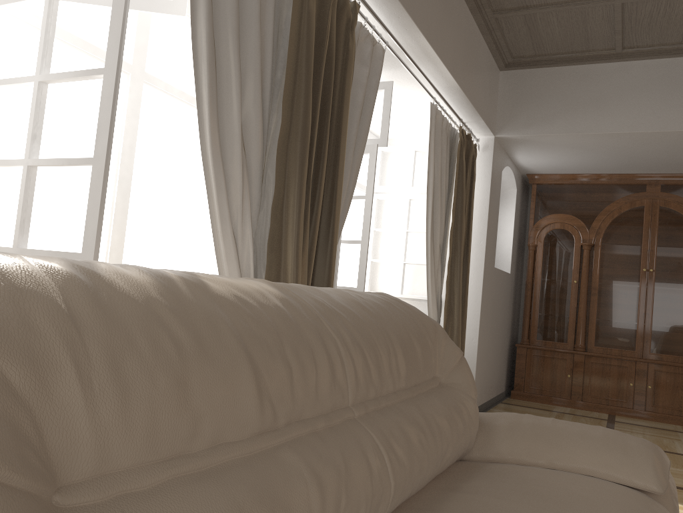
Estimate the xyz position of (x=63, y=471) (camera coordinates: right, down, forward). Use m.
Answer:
(-0.27, 0.21, 0.57)

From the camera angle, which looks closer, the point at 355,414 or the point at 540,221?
the point at 355,414

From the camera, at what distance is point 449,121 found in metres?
4.62

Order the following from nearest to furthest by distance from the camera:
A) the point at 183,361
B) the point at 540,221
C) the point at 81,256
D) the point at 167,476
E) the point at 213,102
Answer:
the point at 167,476, the point at 183,361, the point at 81,256, the point at 213,102, the point at 540,221

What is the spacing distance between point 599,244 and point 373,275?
234 centimetres

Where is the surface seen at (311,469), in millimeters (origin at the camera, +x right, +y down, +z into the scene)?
(-44, 313, 868)

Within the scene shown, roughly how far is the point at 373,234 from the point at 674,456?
109 inches

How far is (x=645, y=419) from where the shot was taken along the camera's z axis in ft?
17.8

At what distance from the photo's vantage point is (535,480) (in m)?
1.44

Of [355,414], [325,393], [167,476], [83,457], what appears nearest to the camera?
[83,457]

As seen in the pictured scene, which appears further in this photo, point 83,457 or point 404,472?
point 404,472

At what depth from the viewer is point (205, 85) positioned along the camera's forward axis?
1874mm

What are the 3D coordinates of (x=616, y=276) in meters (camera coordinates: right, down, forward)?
(2.66, 0.19, 5.71)

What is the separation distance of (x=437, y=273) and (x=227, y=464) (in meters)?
3.60

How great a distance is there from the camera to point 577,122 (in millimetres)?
4629

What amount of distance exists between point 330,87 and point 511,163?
3556 mm

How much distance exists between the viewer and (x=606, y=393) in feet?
18.4

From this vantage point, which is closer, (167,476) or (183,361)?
(167,476)

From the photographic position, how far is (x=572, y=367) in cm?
576

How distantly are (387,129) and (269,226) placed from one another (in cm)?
160

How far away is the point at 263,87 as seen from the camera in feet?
7.11

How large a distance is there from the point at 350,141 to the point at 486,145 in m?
2.45

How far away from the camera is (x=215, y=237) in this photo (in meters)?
2.02
